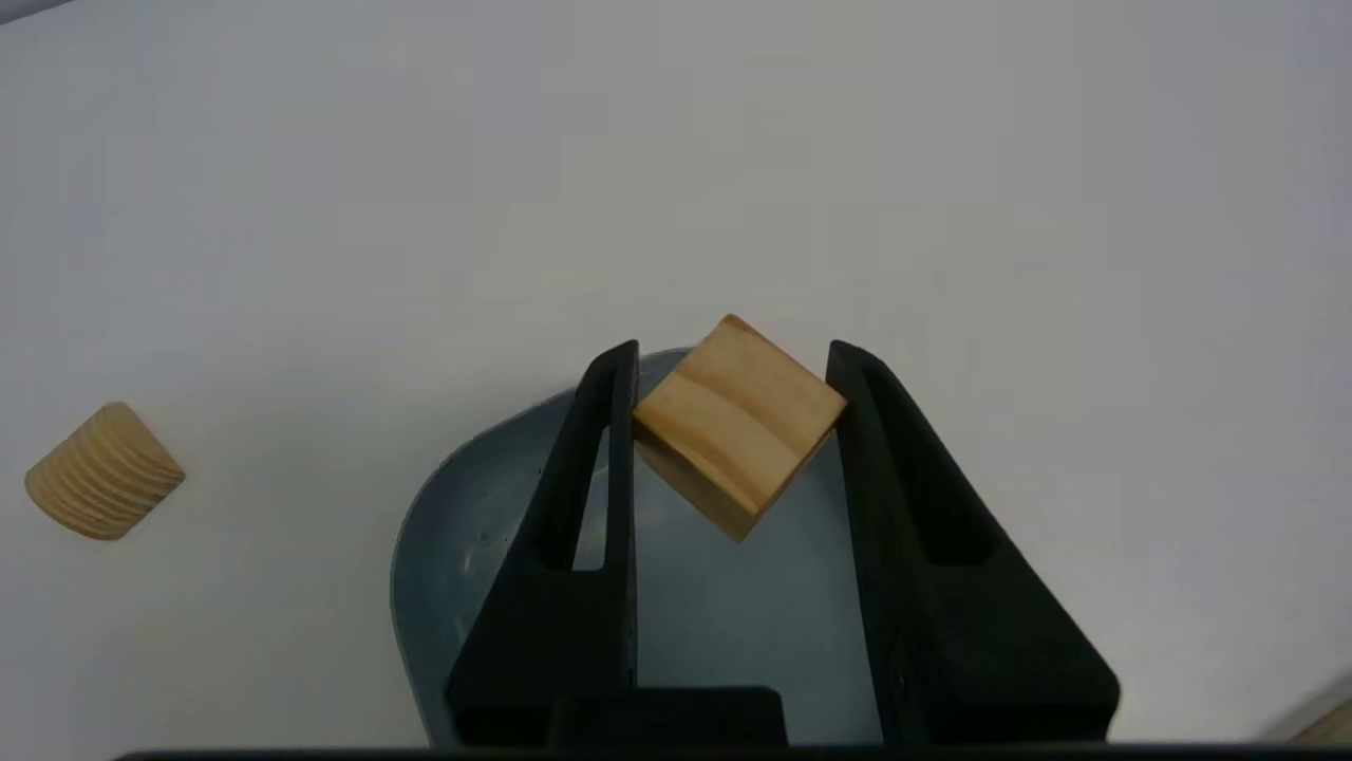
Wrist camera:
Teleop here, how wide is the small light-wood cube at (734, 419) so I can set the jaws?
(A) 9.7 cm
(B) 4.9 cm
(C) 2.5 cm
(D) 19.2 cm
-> C
